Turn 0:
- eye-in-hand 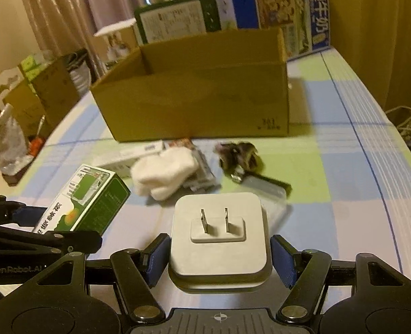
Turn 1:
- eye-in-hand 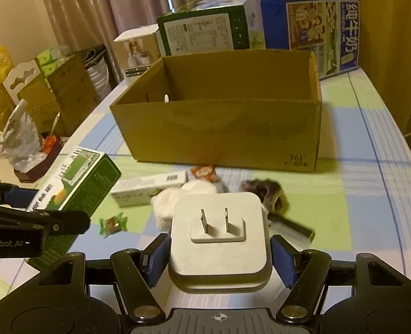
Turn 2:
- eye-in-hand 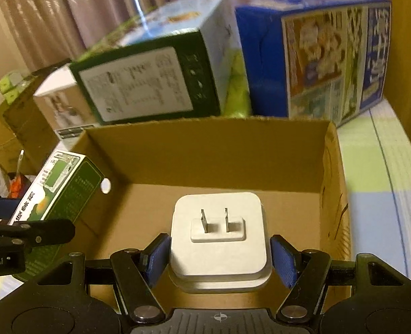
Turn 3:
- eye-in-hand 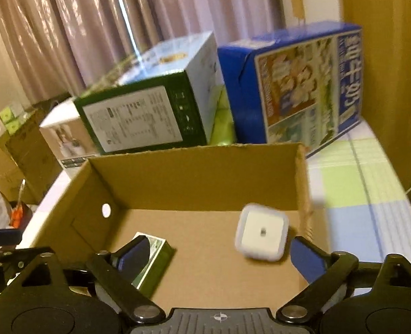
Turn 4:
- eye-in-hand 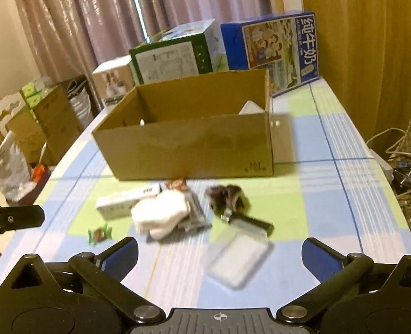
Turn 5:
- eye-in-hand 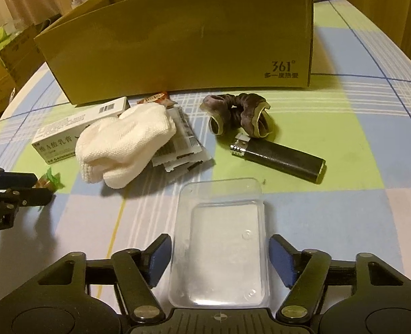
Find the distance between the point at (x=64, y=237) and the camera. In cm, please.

20.2 cm

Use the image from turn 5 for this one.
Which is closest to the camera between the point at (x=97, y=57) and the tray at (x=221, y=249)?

the tray at (x=221, y=249)

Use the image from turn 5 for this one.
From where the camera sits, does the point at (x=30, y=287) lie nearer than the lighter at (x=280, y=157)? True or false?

true

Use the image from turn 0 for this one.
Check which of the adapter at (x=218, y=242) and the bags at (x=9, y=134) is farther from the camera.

the bags

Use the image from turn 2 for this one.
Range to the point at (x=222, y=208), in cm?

14.0 cm

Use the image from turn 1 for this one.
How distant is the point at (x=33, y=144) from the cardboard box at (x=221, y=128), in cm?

116.8 cm

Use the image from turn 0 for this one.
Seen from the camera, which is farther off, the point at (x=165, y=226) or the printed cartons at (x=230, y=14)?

the printed cartons at (x=230, y=14)

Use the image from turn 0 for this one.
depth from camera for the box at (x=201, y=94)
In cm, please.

37.9 cm

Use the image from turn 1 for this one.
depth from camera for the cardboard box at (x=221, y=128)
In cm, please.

37.1 cm

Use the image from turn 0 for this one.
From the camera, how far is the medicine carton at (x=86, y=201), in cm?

19.4 cm

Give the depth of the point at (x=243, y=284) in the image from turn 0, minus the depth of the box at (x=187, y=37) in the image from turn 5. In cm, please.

-12.2 cm

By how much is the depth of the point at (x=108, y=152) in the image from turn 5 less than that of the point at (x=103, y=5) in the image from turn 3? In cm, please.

93.8 cm

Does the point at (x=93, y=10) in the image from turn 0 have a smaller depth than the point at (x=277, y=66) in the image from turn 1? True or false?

false

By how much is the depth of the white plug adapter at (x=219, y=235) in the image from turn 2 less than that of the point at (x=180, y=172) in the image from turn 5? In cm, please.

9.6 cm

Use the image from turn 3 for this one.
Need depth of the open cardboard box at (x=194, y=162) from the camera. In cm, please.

34.6 cm

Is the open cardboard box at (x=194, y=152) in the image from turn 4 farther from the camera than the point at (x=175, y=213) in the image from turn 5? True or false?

true

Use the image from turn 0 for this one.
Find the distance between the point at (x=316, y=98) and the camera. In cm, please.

47.4 cm

